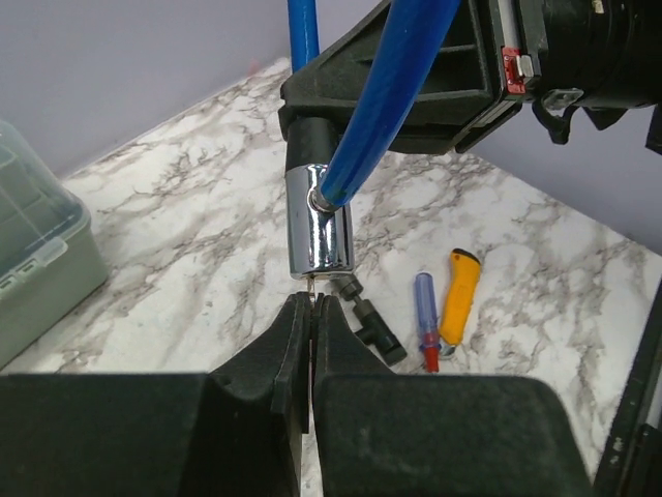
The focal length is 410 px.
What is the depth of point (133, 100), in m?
0.579
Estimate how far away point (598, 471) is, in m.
0.397
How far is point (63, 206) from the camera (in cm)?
36.0
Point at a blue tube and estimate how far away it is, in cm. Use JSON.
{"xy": [417, 26], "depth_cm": 7.2}
